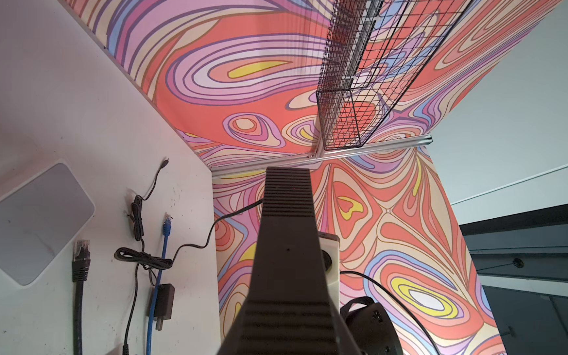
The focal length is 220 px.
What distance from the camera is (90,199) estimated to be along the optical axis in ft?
0.869

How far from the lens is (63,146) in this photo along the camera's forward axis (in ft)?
0.870

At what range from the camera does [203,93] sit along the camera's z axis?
54.2cm

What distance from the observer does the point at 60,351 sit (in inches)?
9.02

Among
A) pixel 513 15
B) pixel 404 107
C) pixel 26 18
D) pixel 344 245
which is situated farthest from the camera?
pixel 344 245

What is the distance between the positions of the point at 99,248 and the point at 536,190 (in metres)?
2.355

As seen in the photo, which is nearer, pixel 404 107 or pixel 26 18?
pixel 26 18

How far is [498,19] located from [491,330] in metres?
0.888

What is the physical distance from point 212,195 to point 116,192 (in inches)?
19.27

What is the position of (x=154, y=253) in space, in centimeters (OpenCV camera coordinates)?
(-24.3, 13.4, 41.4)

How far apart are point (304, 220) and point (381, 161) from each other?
3.146 feet

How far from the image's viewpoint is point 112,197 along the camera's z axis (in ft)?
1.086

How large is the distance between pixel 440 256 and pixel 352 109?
24.65 inches

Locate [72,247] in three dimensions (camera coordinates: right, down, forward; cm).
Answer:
(-24.7, 7.6, 25.8)

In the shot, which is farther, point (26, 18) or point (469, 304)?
point (469, 304)

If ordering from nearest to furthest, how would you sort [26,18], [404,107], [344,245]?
1. [26,18]
2. [404,107]
3. [344,245]

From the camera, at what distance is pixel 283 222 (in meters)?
0.083

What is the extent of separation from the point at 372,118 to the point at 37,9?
2.604 feet

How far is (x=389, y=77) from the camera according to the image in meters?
0.607

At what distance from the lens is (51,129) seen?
25.4cm

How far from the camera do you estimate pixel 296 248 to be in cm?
7.3

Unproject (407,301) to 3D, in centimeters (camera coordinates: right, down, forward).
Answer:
(44.0, 41.0, 76.9)
